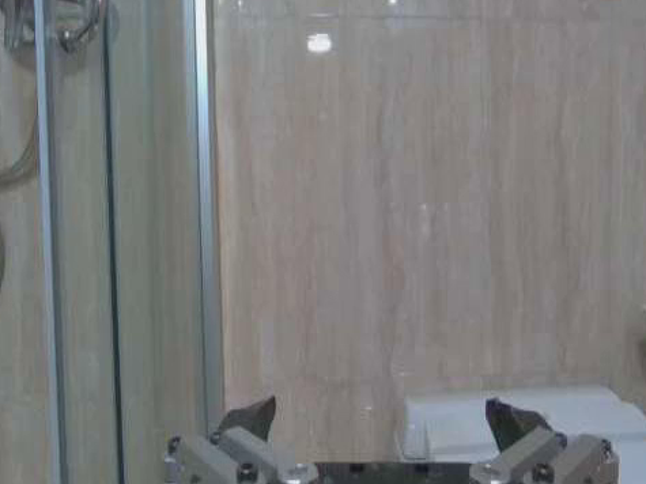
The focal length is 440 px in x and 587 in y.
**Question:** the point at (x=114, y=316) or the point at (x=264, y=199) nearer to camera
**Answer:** point at (x=114, y=316)

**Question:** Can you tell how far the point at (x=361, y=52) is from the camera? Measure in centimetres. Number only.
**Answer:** 97.2

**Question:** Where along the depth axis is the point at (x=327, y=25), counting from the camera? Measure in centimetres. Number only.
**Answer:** 97.8

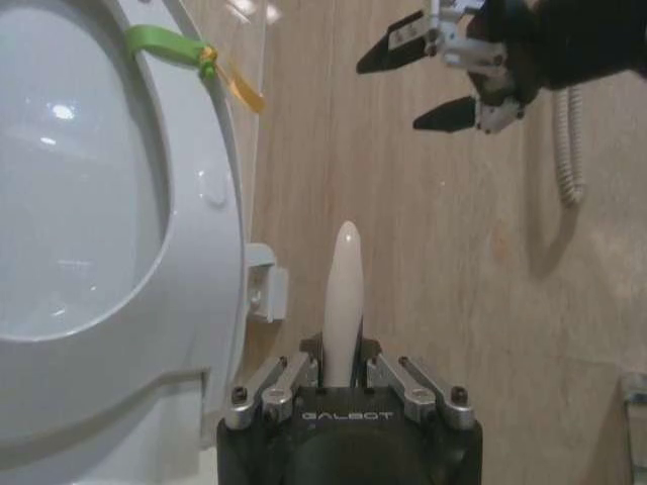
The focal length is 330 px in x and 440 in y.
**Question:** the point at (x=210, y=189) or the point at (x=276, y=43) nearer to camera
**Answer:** point at (x=210, y=189)

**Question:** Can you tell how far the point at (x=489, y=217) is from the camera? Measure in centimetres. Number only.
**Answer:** 50.9

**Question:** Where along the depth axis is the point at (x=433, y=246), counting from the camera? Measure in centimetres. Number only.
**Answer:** 56.0

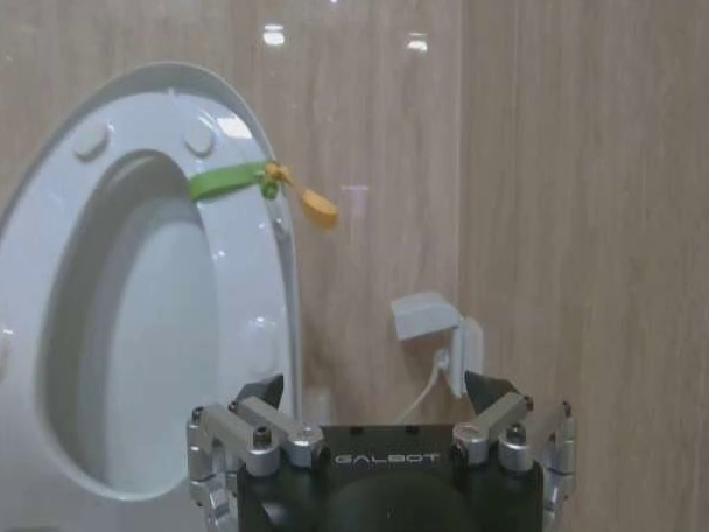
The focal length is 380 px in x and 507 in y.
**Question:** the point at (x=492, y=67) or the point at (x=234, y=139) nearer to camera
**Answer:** point at (x=234, y=139)

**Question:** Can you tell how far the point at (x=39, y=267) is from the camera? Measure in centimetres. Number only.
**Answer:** 44.2

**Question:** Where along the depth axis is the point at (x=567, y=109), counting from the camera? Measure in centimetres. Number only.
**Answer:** 41.7

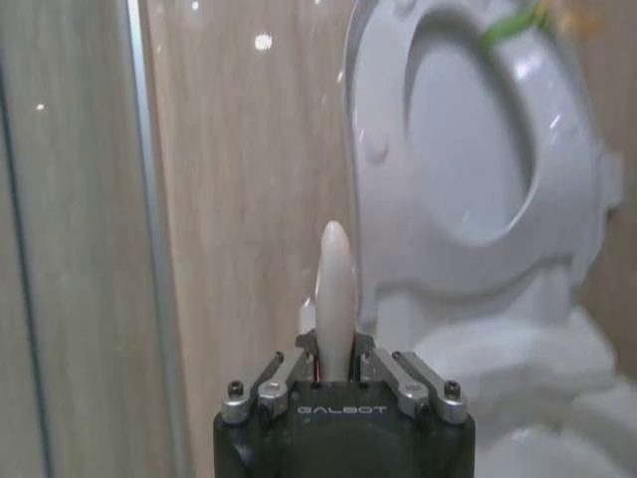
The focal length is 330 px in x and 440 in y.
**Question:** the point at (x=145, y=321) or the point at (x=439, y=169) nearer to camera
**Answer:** point at (x=439, y=169)

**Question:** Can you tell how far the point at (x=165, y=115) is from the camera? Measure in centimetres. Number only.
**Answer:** 79.4

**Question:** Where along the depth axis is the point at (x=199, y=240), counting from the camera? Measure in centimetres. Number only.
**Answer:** 80.8

